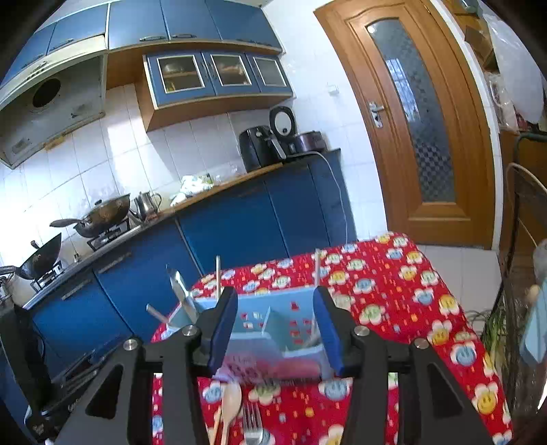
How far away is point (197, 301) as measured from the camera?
0.879 ft

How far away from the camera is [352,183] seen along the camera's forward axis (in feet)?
4.84

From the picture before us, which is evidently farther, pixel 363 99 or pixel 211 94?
pixel 363 99

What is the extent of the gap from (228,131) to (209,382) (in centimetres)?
152.9

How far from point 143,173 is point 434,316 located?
137.8 centimetres

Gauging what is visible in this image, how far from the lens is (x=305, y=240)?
4.046ft

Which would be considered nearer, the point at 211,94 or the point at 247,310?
the point at 247,310

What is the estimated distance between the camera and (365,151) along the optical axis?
1.28 m

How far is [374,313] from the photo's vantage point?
270mm

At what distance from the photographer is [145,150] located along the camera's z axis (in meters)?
1.02

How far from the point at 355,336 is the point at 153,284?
0.78m

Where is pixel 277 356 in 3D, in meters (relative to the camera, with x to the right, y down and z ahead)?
(0.004, 0.119, 0.189)

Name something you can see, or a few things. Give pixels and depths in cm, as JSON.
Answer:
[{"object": "wooden spoon", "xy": [231, 399], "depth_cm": 20.0}]

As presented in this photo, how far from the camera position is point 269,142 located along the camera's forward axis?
1.20 meters

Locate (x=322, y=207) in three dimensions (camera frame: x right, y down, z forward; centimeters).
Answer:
(31.5, -19.5, 132.7)

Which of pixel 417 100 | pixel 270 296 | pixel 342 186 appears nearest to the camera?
pixel 270 296

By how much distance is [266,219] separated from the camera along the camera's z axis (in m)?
1.02

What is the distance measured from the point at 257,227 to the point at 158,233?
1.508ft
